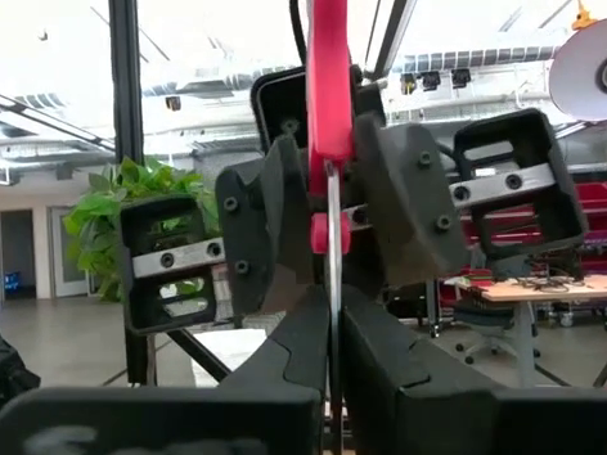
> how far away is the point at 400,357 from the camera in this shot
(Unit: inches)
2.6 in
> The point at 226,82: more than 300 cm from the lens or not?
yes
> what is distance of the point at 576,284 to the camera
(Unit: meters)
2.442 m
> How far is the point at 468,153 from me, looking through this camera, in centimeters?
18.1 cm
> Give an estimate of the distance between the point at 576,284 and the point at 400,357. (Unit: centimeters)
285.7 cm
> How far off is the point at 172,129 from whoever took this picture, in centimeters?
451.5 cm
